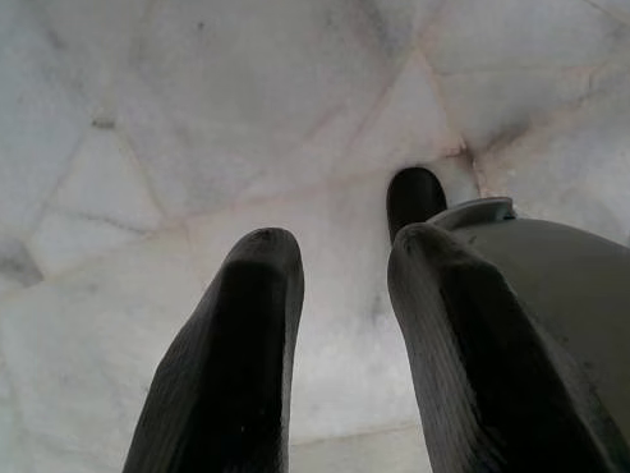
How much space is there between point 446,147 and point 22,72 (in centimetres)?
56.3

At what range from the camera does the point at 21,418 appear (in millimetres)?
756

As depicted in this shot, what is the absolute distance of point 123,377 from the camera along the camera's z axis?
722 mm

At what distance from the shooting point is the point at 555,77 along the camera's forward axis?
1.971 feet

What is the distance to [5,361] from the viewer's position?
0.747m

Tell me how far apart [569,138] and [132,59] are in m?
0.544

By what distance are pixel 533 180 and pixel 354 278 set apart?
242mm

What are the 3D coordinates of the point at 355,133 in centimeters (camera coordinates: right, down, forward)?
(5.0, -12.5, 63.4)

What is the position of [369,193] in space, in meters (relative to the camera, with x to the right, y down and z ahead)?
(0.067, -0.053, 0.641)

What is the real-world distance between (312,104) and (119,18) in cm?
27.3

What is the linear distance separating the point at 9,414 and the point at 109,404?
15.9 cm

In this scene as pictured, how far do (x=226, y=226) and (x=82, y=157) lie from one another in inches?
8.56

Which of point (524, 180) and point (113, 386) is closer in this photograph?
point (524, 180)

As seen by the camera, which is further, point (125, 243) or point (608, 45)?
point (125, 243)

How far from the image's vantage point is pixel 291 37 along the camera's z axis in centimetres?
62.8

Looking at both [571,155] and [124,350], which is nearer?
[571,155]

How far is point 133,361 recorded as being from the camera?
0.715 metres

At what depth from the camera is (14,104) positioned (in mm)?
690

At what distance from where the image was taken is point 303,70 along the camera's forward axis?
2.074 feet

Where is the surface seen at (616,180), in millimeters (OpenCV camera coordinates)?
(348, -64, 605)

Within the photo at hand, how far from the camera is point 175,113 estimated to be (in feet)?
2.161
